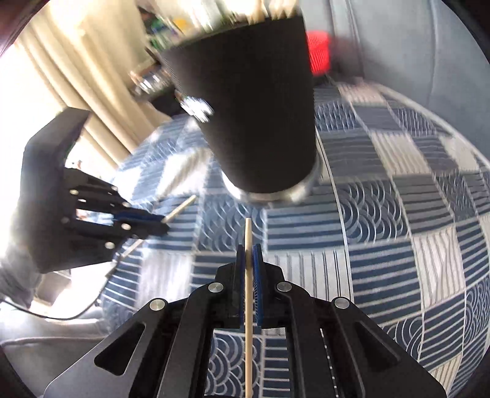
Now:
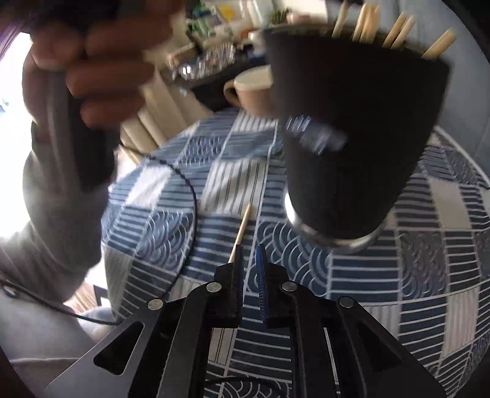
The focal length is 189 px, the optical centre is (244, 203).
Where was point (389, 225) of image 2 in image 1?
[324, 177]
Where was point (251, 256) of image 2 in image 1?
[199, 224]
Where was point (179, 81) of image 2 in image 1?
[144, 95]
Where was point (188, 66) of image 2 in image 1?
[145, 81]
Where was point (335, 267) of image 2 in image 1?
[270, 219]
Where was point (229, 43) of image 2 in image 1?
hidden
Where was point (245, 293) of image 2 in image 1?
[194, 254]
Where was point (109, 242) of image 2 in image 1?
hidden
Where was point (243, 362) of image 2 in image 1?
hidden
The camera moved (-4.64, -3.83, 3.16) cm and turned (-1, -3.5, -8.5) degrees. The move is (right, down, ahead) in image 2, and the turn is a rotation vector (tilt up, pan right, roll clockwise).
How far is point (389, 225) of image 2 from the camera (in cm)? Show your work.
In image 1: (324, 177)
Lens distortion: too large to triangulate
Estimated depth: about 14.8 cm
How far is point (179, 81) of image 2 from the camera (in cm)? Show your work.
In image 1: (144, 95)
Lens distortion: too large to triangulate
Estimated depth: about 35.1 cm
